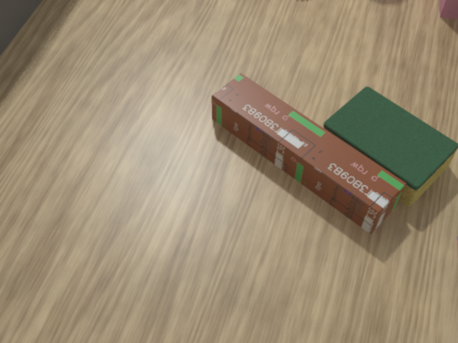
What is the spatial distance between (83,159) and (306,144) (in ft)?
0.713

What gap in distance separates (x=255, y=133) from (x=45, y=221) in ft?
0.693

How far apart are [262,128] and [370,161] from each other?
10.4cm

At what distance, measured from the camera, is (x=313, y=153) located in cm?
57.2

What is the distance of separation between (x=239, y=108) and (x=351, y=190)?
0.446 ft

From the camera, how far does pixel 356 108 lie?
0.608 metres

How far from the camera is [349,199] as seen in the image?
21.77 inches

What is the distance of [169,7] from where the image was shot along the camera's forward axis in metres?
0.745

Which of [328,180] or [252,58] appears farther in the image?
[252,58]

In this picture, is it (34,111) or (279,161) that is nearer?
(279,161)

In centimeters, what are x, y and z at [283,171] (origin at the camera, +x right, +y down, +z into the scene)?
(5.3, 0.0, 60.4)

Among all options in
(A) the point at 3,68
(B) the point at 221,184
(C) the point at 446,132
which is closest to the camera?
(B) the point at 221,184

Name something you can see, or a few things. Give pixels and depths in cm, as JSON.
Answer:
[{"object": "sponge", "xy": [393, 141], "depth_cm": 58.5}]

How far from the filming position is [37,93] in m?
0.662

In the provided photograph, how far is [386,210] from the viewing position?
0.552m

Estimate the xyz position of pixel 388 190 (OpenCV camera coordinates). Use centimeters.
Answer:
(14.0, 1.7, 54.8)

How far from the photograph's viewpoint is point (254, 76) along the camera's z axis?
0.679 metres

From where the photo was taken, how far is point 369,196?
545mm
